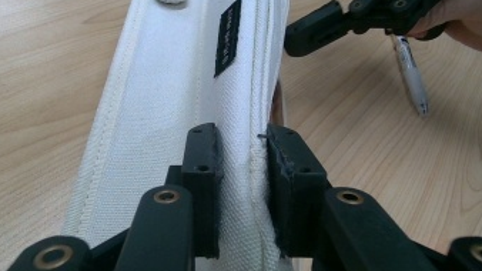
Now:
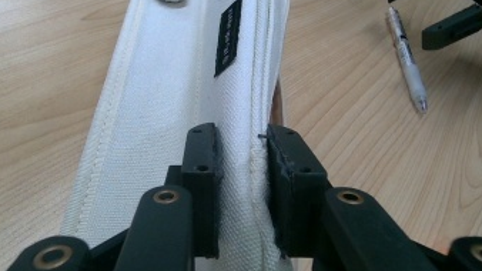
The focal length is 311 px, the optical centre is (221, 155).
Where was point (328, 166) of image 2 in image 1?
[329, 169]
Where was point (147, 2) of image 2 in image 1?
[147, 4]
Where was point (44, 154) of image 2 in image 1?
[46, 158]
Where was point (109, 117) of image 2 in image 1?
[110, 120]
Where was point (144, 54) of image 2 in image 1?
[146, 58]
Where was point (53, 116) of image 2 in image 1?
[54, 119]
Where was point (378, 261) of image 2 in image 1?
on the gripper
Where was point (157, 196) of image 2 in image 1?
on the gripper
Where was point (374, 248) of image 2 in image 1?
on the gripper
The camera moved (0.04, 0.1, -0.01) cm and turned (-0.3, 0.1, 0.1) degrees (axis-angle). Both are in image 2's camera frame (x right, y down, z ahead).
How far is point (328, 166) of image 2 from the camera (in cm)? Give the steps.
Same point in image 1: (329, 169)
Lens distortion: small
Corrected for the turn = (329, 169) rotated by (0.3, -0.1, -0.1) degrees = (328, 167)
Disparity in y = 167 − 166 = 1 px, too small to triangulate
Estimated depth ≈ 21.5 cm
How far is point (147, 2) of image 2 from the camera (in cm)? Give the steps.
Same point in image 1: (147, 4)
Lens distortion: small
Corrected for the turn = (147, 4) rotated by (0.3, -0.1, -0.1) degrees = (146, 2)
Disparity in x = 146 − 147 = -1 px, too small to triangulate
Estimated depth ≈ 22.4 cm
